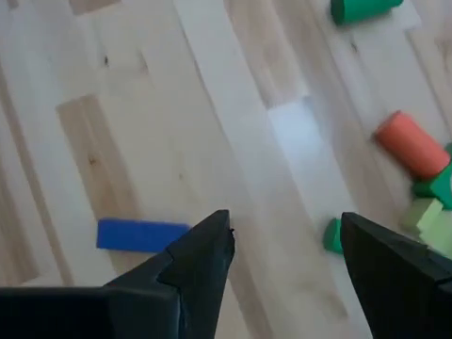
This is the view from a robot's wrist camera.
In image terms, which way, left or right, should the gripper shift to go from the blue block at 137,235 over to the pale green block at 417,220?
Right

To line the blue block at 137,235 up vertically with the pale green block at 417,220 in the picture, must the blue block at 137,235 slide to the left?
No

